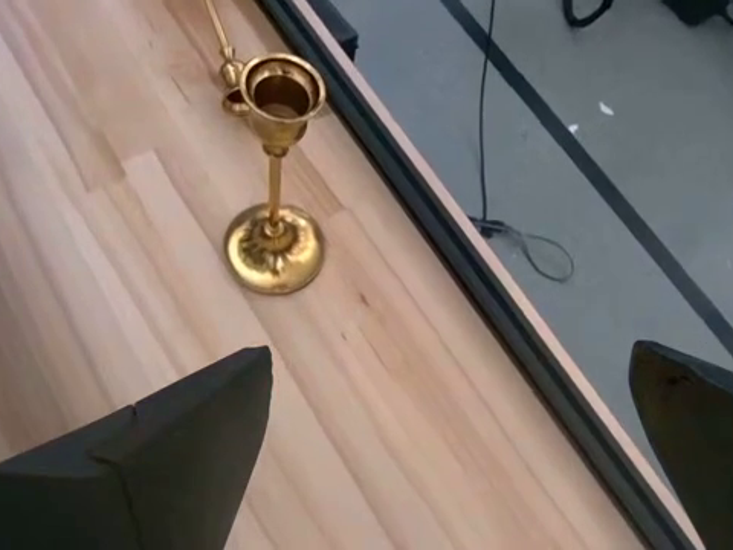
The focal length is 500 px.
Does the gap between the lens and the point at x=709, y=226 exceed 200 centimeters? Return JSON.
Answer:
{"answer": false}
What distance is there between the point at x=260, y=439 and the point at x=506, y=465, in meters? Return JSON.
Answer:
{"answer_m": 0.253}
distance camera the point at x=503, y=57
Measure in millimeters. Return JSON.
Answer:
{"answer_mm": 1661}
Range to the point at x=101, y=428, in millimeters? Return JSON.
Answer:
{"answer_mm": 70}
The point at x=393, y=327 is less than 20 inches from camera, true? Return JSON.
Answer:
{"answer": true}
